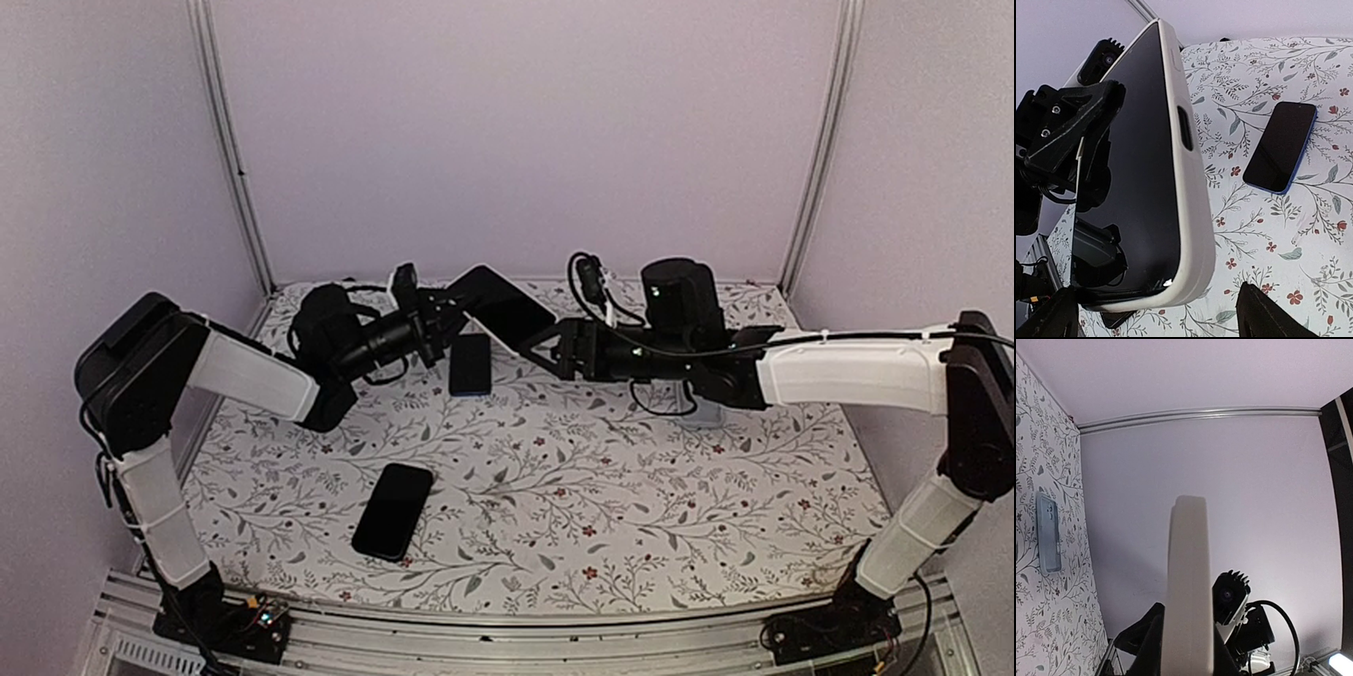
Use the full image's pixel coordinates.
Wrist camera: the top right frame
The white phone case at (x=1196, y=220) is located 2.0 inches from the end effector's fingertips.
